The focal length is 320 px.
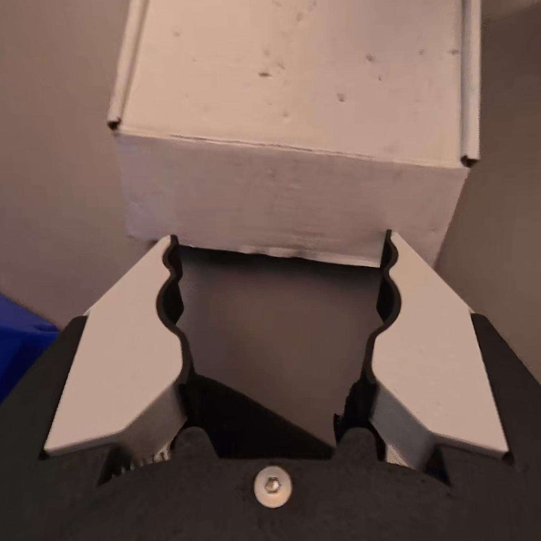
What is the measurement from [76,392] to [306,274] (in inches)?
4.91

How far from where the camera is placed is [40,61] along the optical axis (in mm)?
202

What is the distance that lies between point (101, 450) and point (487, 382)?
7.9 cm

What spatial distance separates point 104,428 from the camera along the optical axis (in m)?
0.064

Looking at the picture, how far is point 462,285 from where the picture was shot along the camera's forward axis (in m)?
0.174

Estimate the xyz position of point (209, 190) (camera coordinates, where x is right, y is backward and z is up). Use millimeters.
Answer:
(-27, -143, 36)

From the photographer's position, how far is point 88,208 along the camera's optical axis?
186 mm

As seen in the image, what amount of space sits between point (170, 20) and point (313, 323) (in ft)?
0.516

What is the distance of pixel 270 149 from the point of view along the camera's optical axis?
131 mm

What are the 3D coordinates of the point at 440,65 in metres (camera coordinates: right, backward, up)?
(0.074, -0.135, 0.089)

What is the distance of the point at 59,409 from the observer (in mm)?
68

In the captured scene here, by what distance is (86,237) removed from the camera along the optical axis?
183 millimetres

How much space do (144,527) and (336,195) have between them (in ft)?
0.402

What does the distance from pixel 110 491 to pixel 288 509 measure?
0.027 m

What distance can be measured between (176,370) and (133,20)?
0.501 ft

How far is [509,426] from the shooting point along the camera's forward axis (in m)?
0.061

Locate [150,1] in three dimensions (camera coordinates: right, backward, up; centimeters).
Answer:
(-5.3, -14.3, 12.0)

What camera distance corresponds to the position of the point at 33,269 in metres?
0.180
